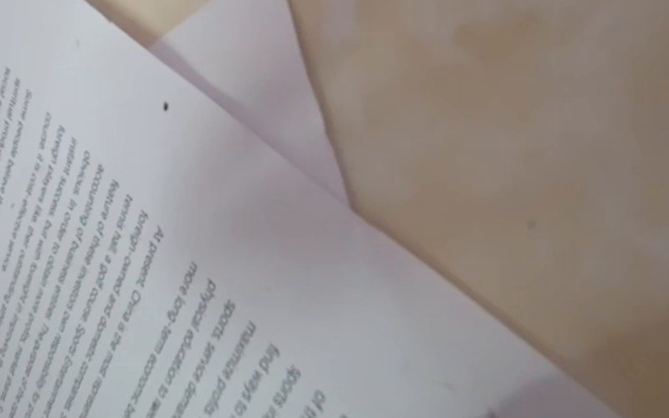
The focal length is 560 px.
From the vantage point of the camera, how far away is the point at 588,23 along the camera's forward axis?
85mm

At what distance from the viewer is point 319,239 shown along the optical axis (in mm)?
110

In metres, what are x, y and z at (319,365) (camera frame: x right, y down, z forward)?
(-0.004, 0.029, 0.114)

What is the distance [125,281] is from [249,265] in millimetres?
41

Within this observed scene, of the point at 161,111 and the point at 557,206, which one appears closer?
the point at 557,206

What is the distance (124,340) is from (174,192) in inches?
1.70

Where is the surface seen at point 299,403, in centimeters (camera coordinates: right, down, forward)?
(-0.8, 3.7, 11.7)

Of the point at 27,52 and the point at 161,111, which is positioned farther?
the point at 27,52

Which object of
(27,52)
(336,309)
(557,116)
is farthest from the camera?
(27,52)

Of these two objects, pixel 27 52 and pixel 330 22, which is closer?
pixel 330 22

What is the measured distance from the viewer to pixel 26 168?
0.154 metres

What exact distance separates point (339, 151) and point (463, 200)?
23mm

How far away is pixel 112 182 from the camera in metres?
0.136

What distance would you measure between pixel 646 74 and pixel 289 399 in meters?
0.082

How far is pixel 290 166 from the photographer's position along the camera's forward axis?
11.1 cm

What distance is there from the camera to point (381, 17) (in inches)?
3.87

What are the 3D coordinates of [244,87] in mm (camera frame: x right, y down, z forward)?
(-19, -24, 113)

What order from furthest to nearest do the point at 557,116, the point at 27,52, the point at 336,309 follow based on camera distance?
the point at 27,52
the point at 336,309
the point at 557,116

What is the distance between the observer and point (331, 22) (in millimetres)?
103

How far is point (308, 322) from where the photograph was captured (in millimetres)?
113

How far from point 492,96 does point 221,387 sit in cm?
8.2

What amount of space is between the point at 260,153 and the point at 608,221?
61 mm

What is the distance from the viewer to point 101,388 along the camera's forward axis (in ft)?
0.490
